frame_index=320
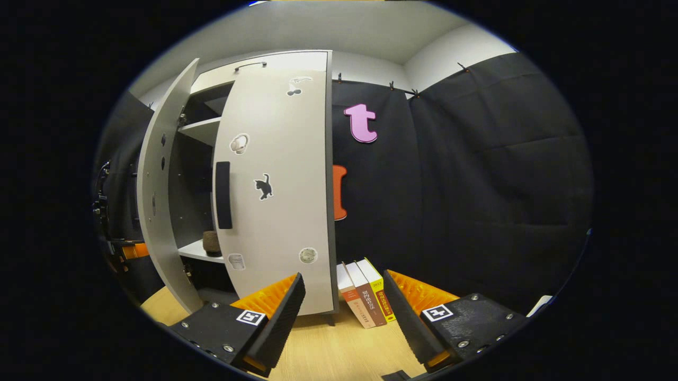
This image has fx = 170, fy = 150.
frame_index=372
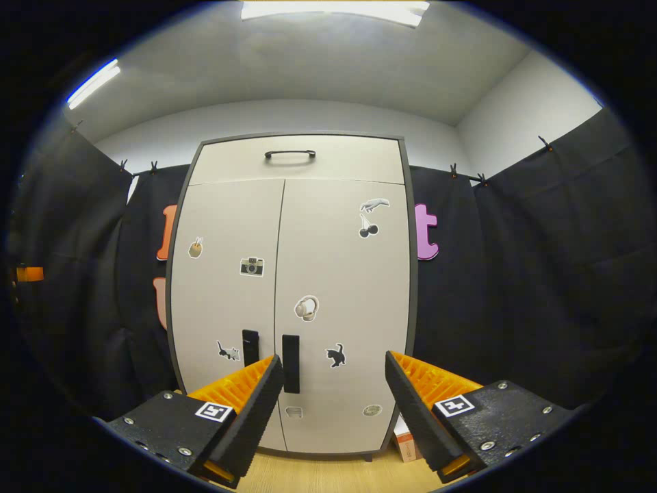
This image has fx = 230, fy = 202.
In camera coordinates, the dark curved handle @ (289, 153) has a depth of 19.8 inches.
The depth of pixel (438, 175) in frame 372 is 41.4 inches.
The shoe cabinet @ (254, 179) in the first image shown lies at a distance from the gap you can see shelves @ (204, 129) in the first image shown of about 14.6 inches.
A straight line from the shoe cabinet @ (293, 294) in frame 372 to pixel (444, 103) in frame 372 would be 107.1 inches long.
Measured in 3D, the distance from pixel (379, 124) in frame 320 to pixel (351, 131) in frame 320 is 8.1 inches.
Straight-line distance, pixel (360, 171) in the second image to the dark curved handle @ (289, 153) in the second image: 7.3 inches.
